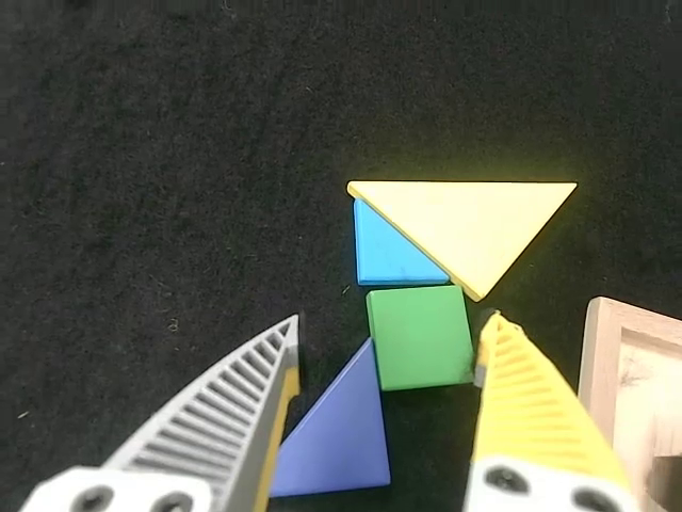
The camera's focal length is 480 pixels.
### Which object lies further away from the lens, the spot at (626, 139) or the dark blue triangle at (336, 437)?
spot at (626, 139)

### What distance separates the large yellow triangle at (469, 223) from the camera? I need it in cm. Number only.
19.2

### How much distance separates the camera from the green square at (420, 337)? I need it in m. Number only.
0.173

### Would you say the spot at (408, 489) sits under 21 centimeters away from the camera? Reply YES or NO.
YES

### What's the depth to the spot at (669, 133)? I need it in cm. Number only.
22.8

